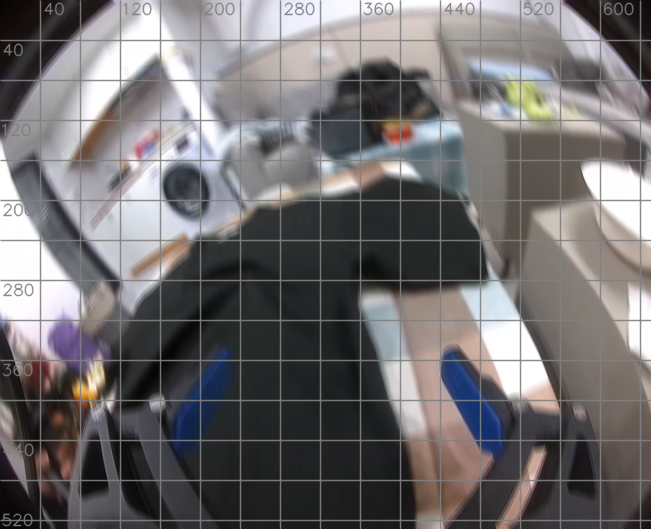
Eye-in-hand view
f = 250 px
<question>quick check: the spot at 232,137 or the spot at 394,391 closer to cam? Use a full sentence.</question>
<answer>Of the spot at 394,391 and the spot at 232,137, the one nearer the lens is the spot at 394,391.</answer>
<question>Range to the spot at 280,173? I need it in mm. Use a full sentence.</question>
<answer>The camera is separated from the spot at 280,173 by 1368 mm.</answer>
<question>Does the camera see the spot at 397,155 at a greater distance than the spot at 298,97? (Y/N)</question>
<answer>N.</answer>
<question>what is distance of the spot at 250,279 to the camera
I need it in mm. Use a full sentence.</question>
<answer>In this image, the depth of the spot at 250,279 is roughly 321 mm.</answer>
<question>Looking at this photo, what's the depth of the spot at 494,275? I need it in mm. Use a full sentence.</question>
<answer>The distance from the camera to the spot at 494,275 is 199 mm.</answer>
